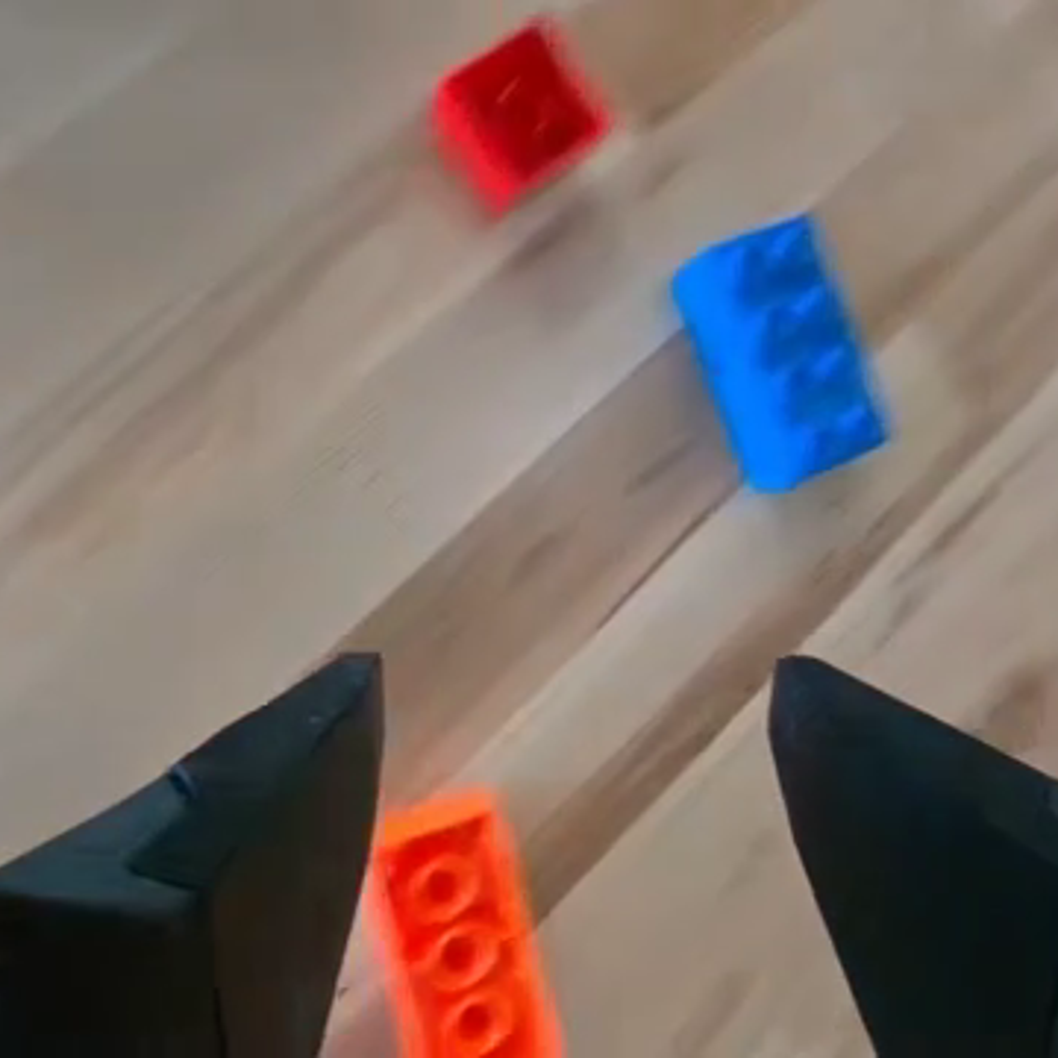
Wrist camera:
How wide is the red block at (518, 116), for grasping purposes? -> 36 millimeters
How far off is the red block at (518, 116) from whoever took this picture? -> 227 millimeters
